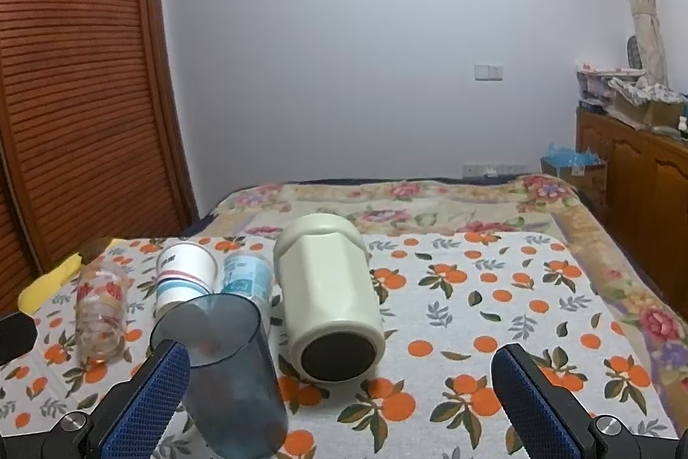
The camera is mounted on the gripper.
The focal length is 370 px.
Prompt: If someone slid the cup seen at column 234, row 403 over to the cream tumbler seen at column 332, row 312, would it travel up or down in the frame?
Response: up

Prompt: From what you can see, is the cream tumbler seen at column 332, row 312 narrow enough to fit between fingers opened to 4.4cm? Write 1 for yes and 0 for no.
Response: 0

